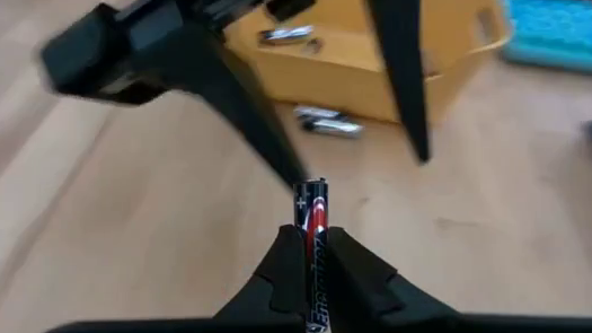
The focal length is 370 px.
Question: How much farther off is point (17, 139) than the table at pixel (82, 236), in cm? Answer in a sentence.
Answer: From the camera, point (17, 139) is more distant than the table at pixel (82, 236) by 4.2cm.

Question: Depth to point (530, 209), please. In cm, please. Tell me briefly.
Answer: Along the camera's viewing axis, point (530, 209) is 24.7cm out.

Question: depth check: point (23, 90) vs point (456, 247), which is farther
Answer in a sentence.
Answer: In terms of distance to the camera, between point (23, 90) and point (456, 247) the larger belongs to point (23, 90).

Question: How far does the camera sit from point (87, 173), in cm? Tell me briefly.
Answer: The camera depth at point (87, 173) is 23.0cm.

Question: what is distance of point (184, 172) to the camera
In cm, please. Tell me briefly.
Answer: The estimated depth of point (184, 172) from the camera is 23.9cm.

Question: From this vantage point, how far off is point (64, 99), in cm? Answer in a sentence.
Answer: From where the picture was taken, point (64, 99) is about 27.3cm away.

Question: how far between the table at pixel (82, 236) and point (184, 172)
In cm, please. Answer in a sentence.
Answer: The Euclidean distance from the table at pixel (82, 236) to point (184, 172) measures 7.1cm.

